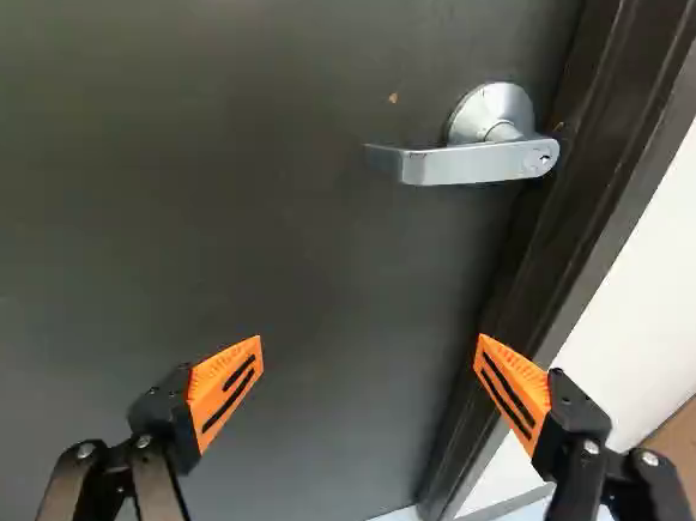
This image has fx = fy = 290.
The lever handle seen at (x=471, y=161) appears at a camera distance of 19 centimeters.
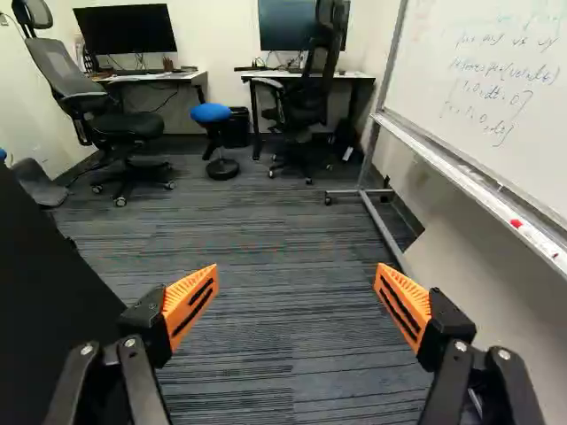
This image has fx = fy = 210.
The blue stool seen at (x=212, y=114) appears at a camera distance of 163 centimeters.
